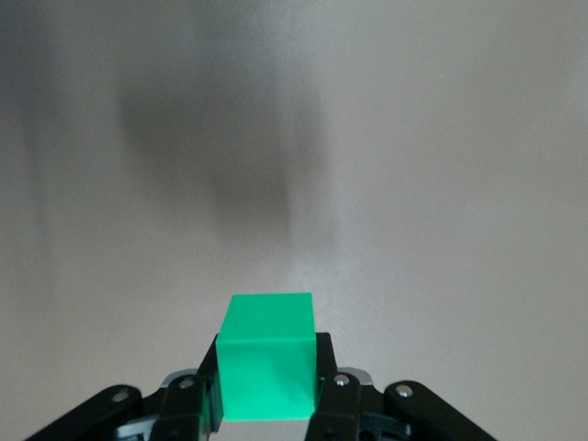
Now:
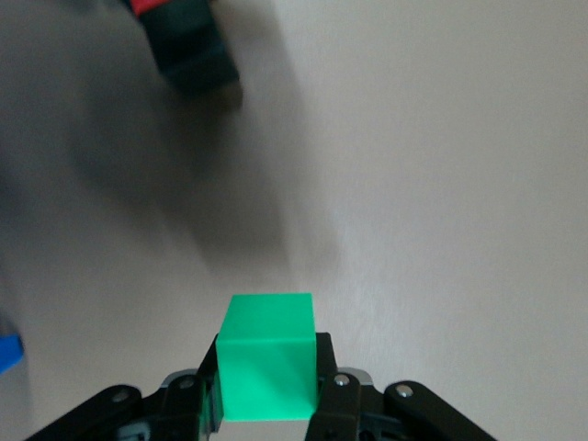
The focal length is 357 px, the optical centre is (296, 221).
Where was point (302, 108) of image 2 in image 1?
out of view
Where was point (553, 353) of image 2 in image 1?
[447, 233]
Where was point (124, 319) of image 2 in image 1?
[78, 123]
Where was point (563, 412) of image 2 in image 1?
[445, 287]
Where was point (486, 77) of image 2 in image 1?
out of view
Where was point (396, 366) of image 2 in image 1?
[310, 216]
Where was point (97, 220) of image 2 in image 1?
[72, 27]
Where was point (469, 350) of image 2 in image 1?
[376, 215]
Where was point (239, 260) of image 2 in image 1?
[191, 91]
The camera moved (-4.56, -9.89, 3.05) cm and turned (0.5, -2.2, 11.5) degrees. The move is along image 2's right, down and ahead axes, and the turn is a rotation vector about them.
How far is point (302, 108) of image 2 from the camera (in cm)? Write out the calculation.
Same point in image 1: out of view, so can't triangulate
Estimated depth ≈ 21.6 cm
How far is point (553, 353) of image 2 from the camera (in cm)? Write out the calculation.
Same point in image 1: (447, 233)
Lens distortion: small
With the camera's turn undone = (447, 233) rotated by (-0.5, 2.2, -11.5) degrees = (463, 204)
Parallax in y = 204 - 353 = -149 px
Pixels from centre = 204 - 221 = -17 px
Depth = (focal length * move down - pixels from centre * move ahead) / parallax = (357 * (-9.89) - (-17) * 3.05) / (-149) = (-3530.73 - (-51.85)) / (-149) = -3478.88 / (-149) = 23.3 cm
